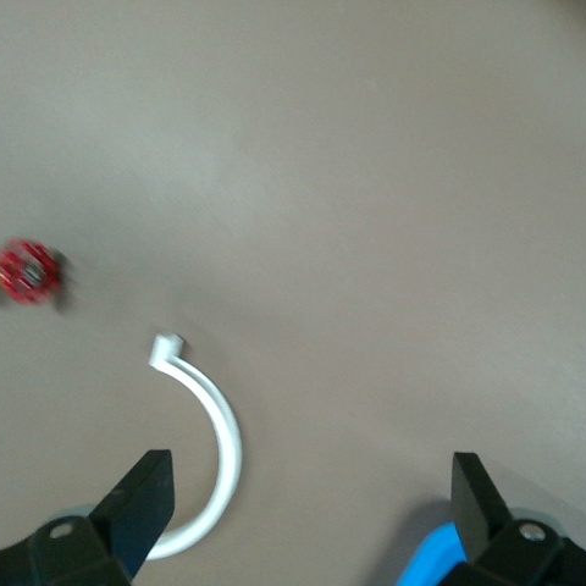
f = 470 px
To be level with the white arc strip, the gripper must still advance 8.3 inches.
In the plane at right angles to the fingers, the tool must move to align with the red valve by 9.3 inches left and 2.7 inches up.
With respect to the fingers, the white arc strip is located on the left.
